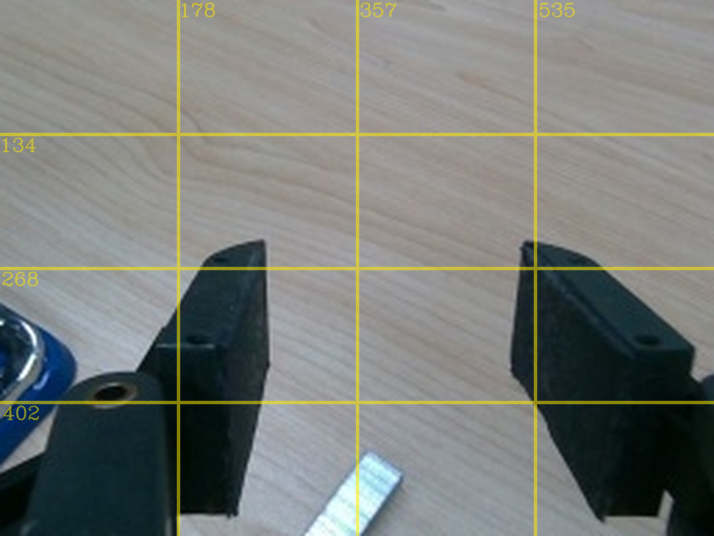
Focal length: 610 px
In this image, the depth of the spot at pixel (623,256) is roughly 22.4 centimeters.
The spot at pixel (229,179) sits 25.2 centimeters from the camera.
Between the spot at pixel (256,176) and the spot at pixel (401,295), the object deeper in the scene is the spot at pixel (256,176).
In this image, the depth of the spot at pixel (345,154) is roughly 26.0 centimeters.
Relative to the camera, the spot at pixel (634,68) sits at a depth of 29.9 centimeters.
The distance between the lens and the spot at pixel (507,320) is 20.7 centimeters.
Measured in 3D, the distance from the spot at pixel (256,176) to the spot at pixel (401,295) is 8.5 centimeters.
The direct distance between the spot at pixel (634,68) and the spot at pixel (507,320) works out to 17.2 centimeters.
